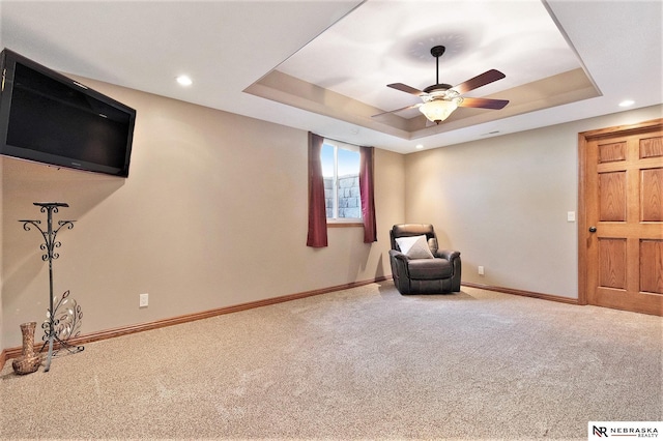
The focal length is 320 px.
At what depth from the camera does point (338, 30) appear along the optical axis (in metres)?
2.60

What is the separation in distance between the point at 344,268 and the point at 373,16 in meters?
3.32

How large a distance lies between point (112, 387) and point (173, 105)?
2526 mm

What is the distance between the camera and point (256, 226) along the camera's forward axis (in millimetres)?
3830

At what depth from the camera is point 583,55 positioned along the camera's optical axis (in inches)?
93.7

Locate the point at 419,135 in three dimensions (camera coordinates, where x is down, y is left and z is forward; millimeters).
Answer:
(-1262, -1293, 4711)

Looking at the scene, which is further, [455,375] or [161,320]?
[161,320]

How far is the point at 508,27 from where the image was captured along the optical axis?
2537mm

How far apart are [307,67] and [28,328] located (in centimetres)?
317

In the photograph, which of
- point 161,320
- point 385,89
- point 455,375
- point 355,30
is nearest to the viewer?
point 455,375

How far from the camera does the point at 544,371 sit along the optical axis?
217 centimetres

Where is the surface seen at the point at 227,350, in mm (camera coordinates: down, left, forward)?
(1038, 831, 2547)

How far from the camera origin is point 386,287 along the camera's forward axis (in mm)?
4879

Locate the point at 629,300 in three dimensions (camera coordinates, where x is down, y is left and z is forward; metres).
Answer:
(0.91, -3.38, 3.62)

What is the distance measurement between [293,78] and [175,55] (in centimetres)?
138

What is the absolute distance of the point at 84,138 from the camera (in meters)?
2.40

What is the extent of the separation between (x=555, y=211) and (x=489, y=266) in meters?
1.14

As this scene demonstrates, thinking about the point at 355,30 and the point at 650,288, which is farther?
the point at 650,288

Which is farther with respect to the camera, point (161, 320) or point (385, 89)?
point (385, 89)

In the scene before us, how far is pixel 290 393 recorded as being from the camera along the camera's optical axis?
190 centimetres

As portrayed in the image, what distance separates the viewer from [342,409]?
1744 mm

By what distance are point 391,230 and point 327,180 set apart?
1.30 meters

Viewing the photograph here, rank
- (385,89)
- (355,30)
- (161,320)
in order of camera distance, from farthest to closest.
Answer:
(385,89) → (161,320) → (355,30)
